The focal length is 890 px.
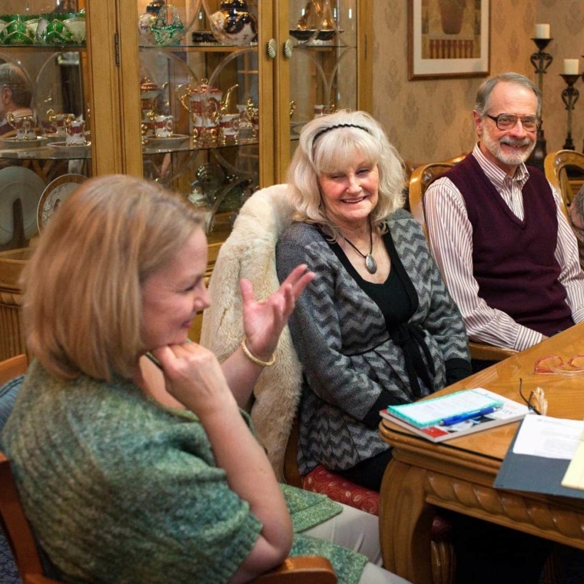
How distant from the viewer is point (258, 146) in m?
3.23

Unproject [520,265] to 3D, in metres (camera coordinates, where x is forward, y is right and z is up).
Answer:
(2.60, 0.67, 0.08)

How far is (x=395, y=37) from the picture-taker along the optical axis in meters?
4.24

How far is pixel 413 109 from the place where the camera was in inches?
175

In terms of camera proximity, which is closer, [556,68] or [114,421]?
[114,421]

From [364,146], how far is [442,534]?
0.93 m

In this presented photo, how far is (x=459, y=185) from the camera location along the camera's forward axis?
102 inches

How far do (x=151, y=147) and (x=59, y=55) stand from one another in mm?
402

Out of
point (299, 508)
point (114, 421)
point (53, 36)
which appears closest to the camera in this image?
point (114, 421)

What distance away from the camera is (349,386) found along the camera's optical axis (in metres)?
1.99

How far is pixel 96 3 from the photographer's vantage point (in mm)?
2598

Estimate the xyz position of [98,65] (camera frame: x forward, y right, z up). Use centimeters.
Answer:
(264, -57, 67)

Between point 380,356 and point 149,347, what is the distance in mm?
962

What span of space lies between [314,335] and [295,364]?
0.10 m

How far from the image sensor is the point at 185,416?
1.22 meters

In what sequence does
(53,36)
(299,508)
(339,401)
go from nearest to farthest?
1. (299,508)
2. (339,401)
3. (53,36)

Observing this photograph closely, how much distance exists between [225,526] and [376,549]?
2.09 feet

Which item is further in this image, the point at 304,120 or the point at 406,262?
the point at 304,120

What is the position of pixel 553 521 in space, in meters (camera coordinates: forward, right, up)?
(1.36, 0.40, -0.35)

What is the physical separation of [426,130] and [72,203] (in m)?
3.62

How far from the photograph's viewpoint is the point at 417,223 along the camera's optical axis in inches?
92.7

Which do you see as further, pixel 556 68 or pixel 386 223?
pixel 556 68

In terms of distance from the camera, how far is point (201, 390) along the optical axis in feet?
4.00
